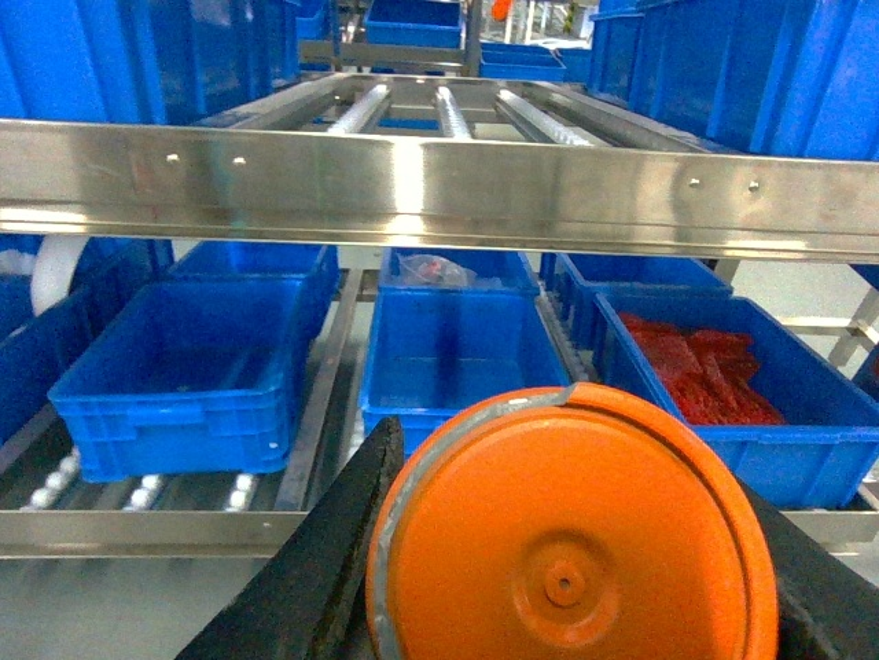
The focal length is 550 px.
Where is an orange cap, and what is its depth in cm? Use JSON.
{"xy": [563, 523], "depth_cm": 6.3}
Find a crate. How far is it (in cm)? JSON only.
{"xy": [444, 351], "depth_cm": 121.9}
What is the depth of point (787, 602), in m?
0.06
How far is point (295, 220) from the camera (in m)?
0.51
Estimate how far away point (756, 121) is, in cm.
53.9
